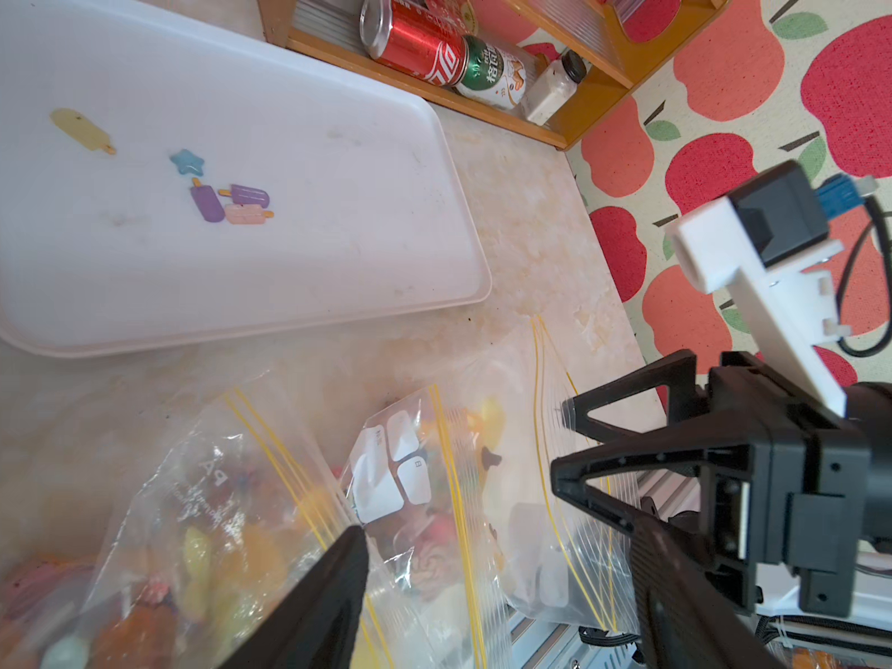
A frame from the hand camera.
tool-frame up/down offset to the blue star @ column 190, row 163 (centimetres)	up: 6.3
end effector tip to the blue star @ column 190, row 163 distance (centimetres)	35.6
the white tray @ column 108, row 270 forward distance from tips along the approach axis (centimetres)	17.2
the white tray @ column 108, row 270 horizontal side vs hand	left
